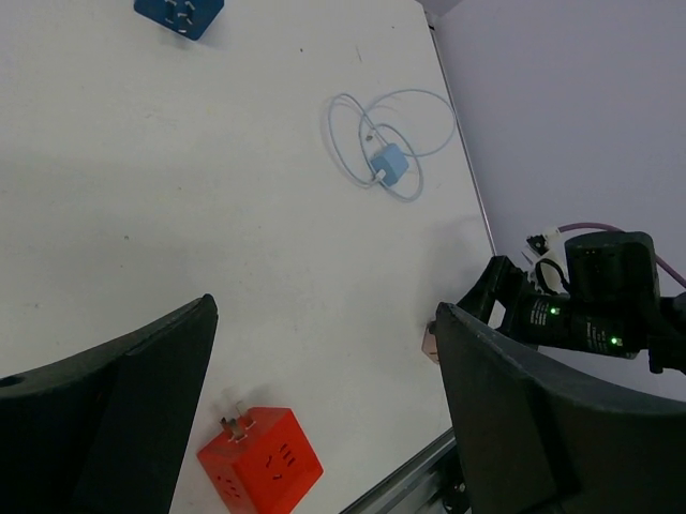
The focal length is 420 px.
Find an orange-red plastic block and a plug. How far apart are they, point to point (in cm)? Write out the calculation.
Orange-red plastic block: pixel (261, 471), depth ~ 28.7 cm
Plug: pixel (189, 18), depth ~ 37.3 cm
Offset across the image ~ 37.2 cm
Depth offset = 37.3 - 28.7 = 8.6 cm
Total distance = sqrt(offset across the image**2 + depth offset**2) = sqrt(37.2**2 + 8.6**2) = 38.2 cm
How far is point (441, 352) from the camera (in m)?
0.141
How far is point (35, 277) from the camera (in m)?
0.274
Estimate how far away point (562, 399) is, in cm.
6.6
